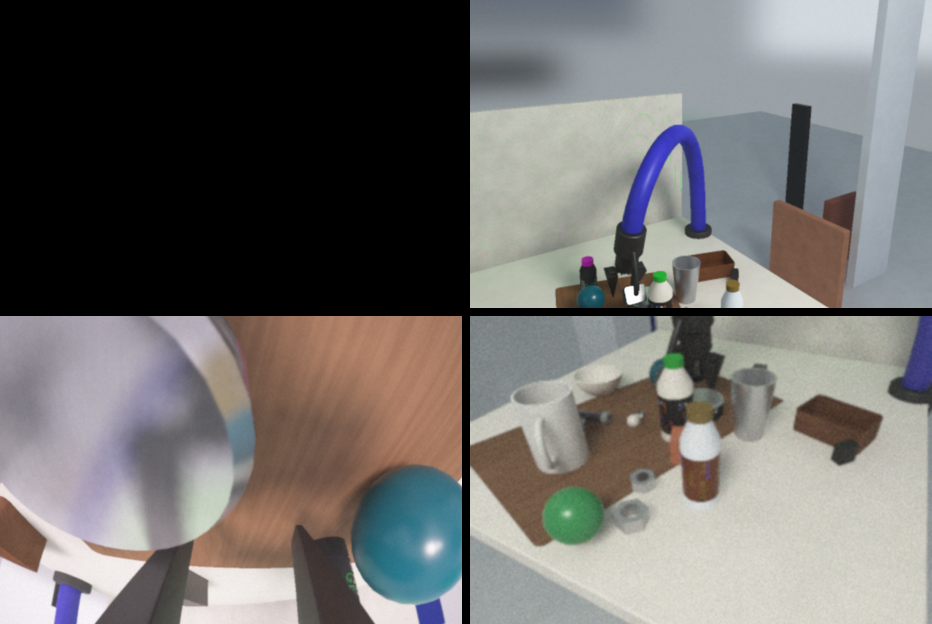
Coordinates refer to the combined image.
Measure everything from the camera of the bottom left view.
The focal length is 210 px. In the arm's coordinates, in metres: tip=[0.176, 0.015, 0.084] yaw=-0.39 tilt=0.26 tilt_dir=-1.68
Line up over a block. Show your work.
Block: at (196, 590)
Spot straight below the gripper: (240, 501)
Offset right in the picture ~ -0.049 m
Offset up in the picture ~ -0.124 m
Picture right, in the arm's axes = (cos(yaw), sin(yaw)) = (cos(-0.39), sin(-0.39)) = (0.925, -0.380)
Picture up, in the arm's axes = (-sin(yaw), cos(yaw)) = (0.380, 0.925)
Move = offset right * picture right + offset up * picture up = -0.049 * (0.925, -0.380) + (-0.124) * (0.380, 0.925) = (-0.092, -0.096) m
Target = tip + move = (0.176, 0.015) + (-0.092, -0.096) = (0.084, -0.081) m
Length of the move = sqrt((-0.092)**2 + (-0.096)**2) = 0.133 m
Lined up to begin with (within 0.02 m)? 0.133 >= 0.02, so no
